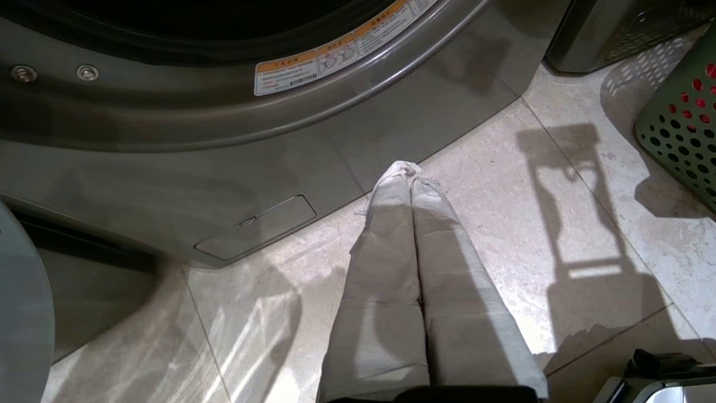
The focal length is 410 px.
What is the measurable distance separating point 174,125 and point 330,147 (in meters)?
0.189

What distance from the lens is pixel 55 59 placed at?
29.1 centimetres

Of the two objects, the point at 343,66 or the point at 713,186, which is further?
the point at 713,186

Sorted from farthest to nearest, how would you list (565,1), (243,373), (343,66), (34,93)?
(243,373)
(565,1)
(343,66)
(34,93)

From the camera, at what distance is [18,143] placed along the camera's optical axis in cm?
29.4

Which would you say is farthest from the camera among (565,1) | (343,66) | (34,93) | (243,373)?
(243,373)

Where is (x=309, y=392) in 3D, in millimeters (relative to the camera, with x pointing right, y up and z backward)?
(-77, -303, -646)

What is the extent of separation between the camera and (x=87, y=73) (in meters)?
0.310

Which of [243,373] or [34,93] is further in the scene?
[243,373]

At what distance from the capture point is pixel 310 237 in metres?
0.729

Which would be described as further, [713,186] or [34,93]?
[713,186]

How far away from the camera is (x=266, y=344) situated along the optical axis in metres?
0.676

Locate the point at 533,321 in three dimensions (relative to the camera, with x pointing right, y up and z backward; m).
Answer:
(0.284, -0.194, -0.644)

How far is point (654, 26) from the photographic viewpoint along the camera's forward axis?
0.668 meters

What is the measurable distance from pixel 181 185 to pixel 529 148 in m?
0.592

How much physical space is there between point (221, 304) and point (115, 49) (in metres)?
0.492

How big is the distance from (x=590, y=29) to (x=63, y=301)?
84.3 cm

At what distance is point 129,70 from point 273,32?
131 mm

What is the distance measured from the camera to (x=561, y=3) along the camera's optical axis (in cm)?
52.6

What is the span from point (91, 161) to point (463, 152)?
58.6 centimetres

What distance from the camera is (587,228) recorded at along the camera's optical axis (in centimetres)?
68.2

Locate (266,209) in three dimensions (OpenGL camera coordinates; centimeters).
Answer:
(-12.7, -1.1, -57.2)

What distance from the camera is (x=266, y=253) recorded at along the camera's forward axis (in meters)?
0.728
